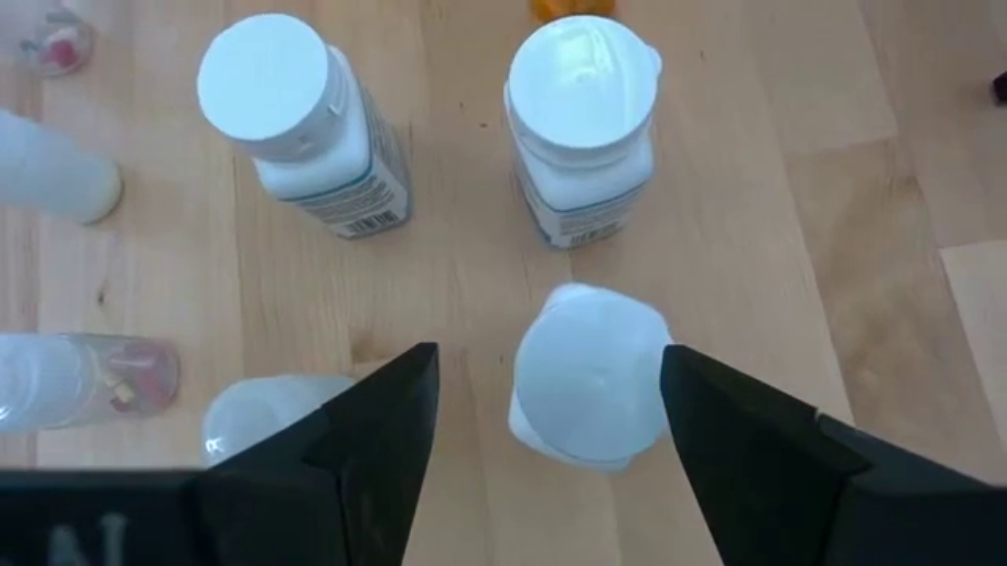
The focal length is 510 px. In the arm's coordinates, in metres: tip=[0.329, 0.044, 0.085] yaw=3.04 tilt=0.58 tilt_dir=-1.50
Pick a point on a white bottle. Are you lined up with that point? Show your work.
White bottle: at (586, 378)
Spot straight below the gripper: (552, 372)
Offset right in the image ≈ 0.008 m
Offset up in the image ≈ -0.001 m
Image right, in the arm's axes = (cos(yaw), sin(yaw)) = (cos(3.04), sin(3.04)) = (-0.995, 0.101)
Image up, in the arm's axes = (-sin(yaw), cos(yaw)) = (-0.101, -0.995)
Move = offset right × image right + offset up × image up = 0.008 × (-0.995, 0.101) + (-0.001) × (-0.101, -0.995) = (-0.008, 0.002) m
New position = tip + move = (0.329, 0.044) + (-0.008, 0.002) = (0.321, 0.046) m
Length of the move = √((-0.008)² + 0.002²) = 0.008 m
Lined up (within 0.02 m)? 0.008 < 0.02, so yes
